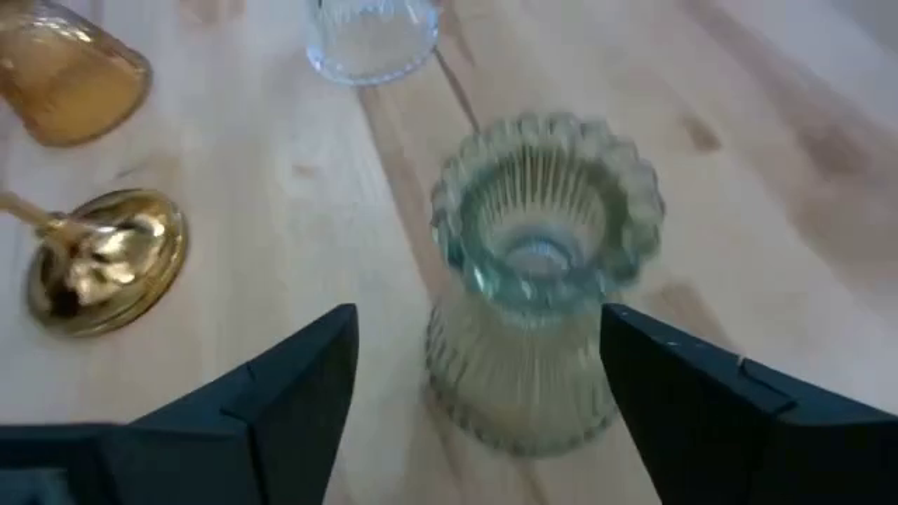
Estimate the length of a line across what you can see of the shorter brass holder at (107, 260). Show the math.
Physical span ~ 6.5 cm
Edges: (31, 264), (182, 261)
Span in pixels = sqrt((182 - 31)**2 + (264 - 261)**2) = 151 px
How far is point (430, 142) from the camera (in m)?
0.203
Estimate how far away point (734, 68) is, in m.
0.201
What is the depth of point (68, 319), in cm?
17.7
